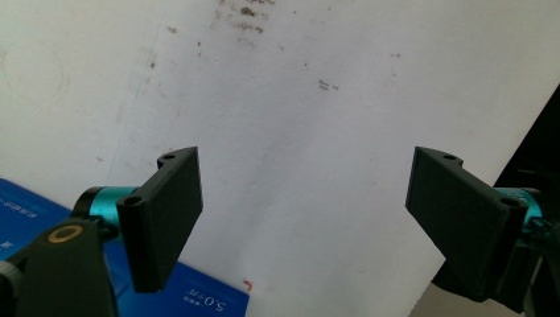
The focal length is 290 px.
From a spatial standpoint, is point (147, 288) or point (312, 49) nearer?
point (147, 288)

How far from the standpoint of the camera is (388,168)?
0.777 feet

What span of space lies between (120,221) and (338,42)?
0.202m

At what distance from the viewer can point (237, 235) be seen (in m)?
0.255

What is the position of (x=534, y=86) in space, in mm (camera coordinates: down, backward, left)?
(-55, -218, -195)

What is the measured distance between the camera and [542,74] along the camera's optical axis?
21.6 centimetres

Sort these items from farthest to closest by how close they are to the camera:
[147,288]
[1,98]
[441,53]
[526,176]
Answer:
1. [526,176]
2. [1,98]
3. [441,53]
4. [147,288]

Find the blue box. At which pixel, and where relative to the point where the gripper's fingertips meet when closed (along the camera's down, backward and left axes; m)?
[198, 299], offset (0.106, -0.117, 0.075)

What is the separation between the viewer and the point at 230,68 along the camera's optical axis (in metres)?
0.227

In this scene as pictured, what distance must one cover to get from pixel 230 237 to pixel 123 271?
0.286 feet

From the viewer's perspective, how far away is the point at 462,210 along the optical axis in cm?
7.8

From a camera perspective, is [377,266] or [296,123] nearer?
[296,123]

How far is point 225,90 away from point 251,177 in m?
0.075

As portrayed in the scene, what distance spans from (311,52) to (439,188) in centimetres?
16.3

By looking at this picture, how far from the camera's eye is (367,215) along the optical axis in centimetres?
24.6

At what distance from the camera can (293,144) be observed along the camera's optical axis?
9.31 inches

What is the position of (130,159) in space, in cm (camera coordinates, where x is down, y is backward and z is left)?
(0.0, -24.6, 12.9)

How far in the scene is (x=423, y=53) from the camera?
218mm
